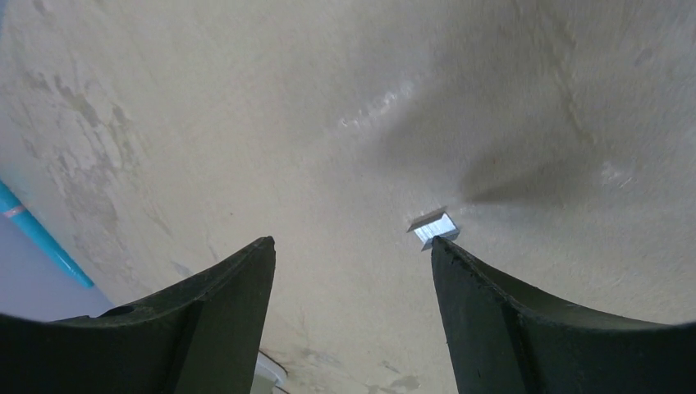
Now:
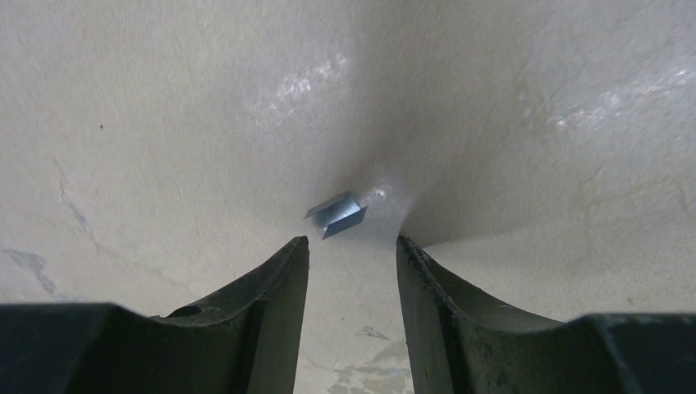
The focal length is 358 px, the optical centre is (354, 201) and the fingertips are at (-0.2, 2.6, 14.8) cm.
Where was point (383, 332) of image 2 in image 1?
[396, 368]
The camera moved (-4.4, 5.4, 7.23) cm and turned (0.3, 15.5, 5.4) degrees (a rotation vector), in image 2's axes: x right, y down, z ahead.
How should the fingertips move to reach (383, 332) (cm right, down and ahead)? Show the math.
Same point in image 1: (396, 368)
Lens distortion: small
Without the rotation = (396, 368) rotated by (-0.3, -15.5, -5.4) degrees = (314, 370)
Shift in x = 314 - 383 = -69 px
Pixels from centre = 314 - 354 = -40 px
Depth = (focal length · move right - pixels from centre · move ahead) / shift = (358 · (-4.4) - (-40) · 7.23) / (-69) = (-1575.2 - (-289.2)) / (-69) = -1286 / (-69) = 18.6 cm
Right of the camera = (x - centre x) · depth / focal length = (383 - 354) · 18.6 / 358 = 1.5 cm
Down from the camera = (y - centre y) · depth / focal length = (332 - 201) · 18.6 / 358 = 6.8 cm
Offset = (right, down, depth) - fingertips = (1.5, 6.8, 18.6) - (-0.2, 2.6, 14.8) = (1.7, 4.2, 3.8) cm
Would closing now pinch that exact spot? no
